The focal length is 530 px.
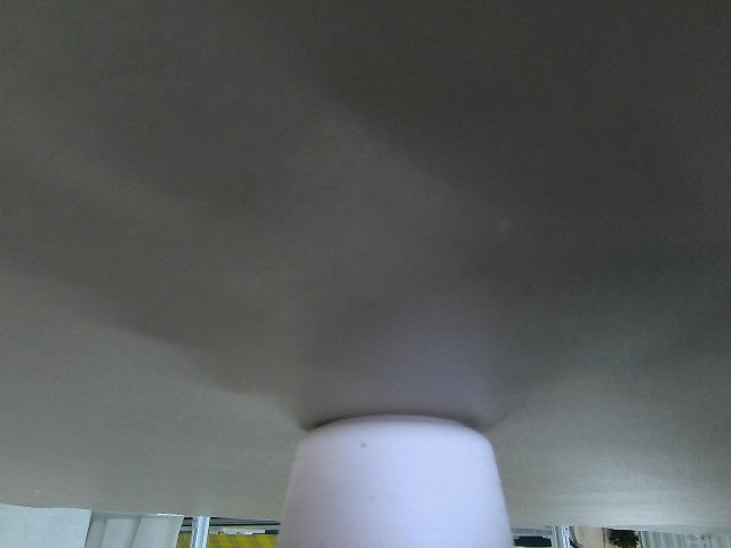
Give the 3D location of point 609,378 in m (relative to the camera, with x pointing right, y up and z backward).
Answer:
(0.050, -0.021, -0.110)

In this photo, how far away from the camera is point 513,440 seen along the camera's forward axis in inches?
6.81

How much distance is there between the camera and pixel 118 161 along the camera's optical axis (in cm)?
5.1

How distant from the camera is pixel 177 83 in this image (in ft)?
0.141

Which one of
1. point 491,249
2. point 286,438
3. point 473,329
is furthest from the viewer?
point 286,438

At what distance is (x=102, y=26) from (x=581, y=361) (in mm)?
92

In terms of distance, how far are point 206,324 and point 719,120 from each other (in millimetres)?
74

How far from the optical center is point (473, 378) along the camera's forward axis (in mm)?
112

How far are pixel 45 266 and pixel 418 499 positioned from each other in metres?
0.097

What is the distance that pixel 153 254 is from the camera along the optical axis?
0.220 feet

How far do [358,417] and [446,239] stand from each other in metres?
0.094

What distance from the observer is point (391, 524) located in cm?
12.4

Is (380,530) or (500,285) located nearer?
(500,285)

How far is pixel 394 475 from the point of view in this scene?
130mm

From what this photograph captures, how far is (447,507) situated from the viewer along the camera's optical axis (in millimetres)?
129

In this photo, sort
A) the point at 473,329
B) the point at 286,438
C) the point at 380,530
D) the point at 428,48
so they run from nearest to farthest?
the point at 428,48
the point at 473,329
the point at 380,530
the point at 286,438

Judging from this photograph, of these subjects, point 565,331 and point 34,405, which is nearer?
point 565,331

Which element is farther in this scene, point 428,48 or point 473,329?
point 473,329

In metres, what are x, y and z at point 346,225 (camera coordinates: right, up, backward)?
(-0.002, 0.006, -0.060)

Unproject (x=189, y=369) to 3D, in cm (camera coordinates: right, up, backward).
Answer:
(-3.7, -1.9, -11.0)

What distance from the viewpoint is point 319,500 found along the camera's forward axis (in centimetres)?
13.3

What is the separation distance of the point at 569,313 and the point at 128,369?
3.42 inches
